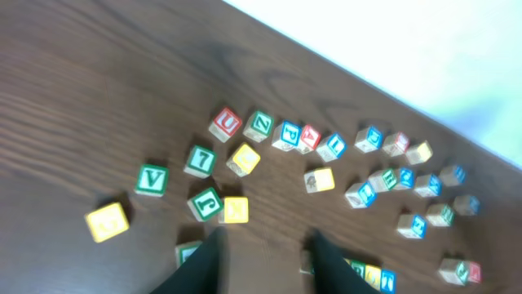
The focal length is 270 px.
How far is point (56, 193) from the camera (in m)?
0.281
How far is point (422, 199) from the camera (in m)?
0.514
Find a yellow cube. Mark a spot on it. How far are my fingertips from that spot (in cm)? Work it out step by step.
Where the fingertips would meet: pixel (260, 241), depth ≈ 9.5 cm
Yellow cube: pixel (108, 223), depth ≈ 26.8 cm
Ahead = object depth − fingertip depth = 26.8 − 9.5 = 17.3 cm
Right of the fingertips ≈ -15.7 cm
Down from the fingertips ≈ 4.3 cm
Total distance = √(ahead² + right² + down²) = √(17.3² + (-15.7)² + 4.3²) = 23.8 cm
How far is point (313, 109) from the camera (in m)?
0.455
